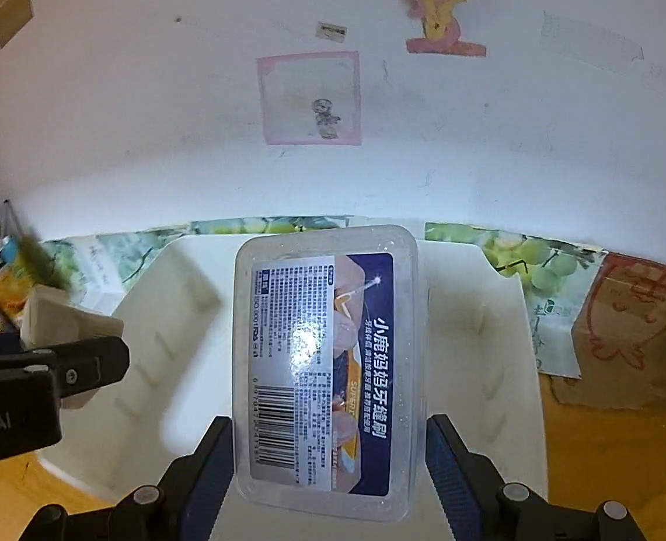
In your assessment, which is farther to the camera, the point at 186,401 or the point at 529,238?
the point at 186,401

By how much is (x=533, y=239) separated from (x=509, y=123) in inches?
3.74

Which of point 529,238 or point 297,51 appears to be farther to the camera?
point 529,238

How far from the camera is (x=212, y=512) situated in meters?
0.072

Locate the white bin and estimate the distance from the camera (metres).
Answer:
[513,335], 0.223 metres

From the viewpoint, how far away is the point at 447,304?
310 millimetres

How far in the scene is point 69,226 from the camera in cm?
37.6

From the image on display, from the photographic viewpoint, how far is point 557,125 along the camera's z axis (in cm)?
20.0

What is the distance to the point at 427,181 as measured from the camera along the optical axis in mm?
257

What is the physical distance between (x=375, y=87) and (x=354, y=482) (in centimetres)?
23.1

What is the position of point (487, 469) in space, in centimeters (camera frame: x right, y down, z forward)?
(3.8, 4.7, 7.2)

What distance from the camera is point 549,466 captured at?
0.205 m

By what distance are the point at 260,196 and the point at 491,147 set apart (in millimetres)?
187

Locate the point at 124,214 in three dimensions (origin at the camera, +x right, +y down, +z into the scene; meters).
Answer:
(-0.225, -0.069, 0.344)

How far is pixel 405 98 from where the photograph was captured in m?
0.223

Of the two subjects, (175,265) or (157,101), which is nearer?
(157,101)

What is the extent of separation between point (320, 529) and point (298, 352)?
172 mm

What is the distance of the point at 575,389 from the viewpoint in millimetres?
250
